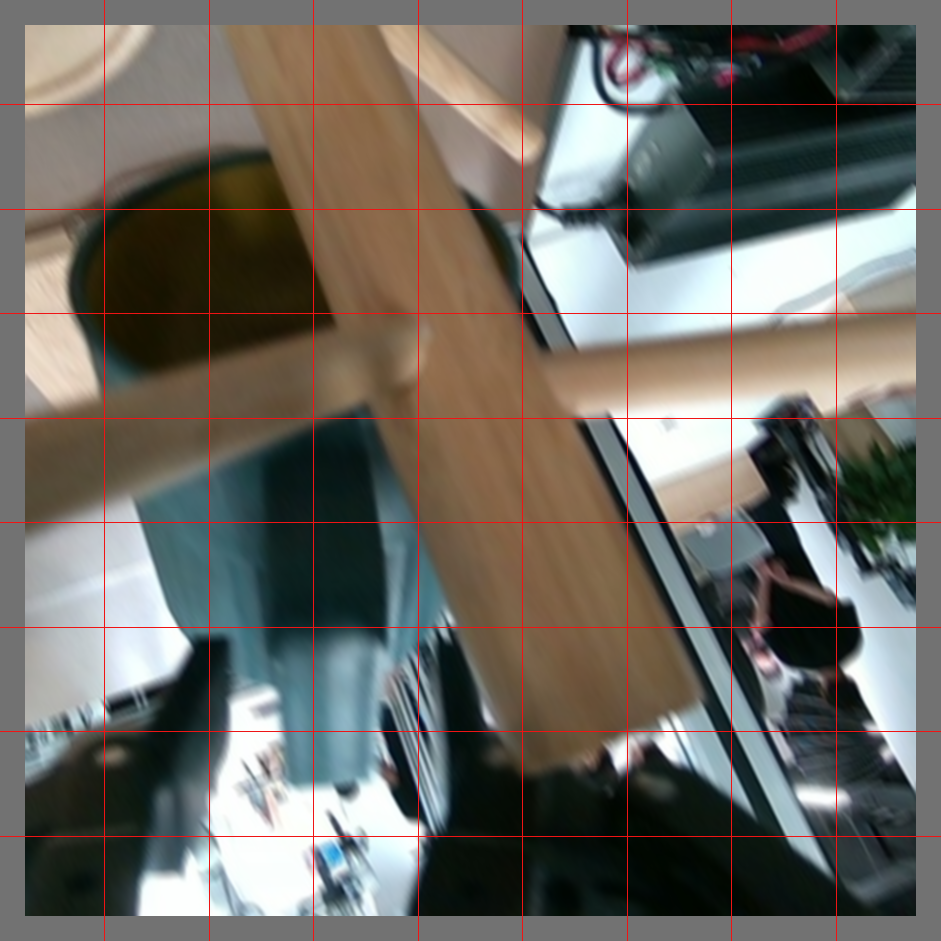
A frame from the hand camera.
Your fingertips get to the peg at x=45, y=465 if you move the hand 2.1 cm left, 6.3 cm up and 7.9 cm back.
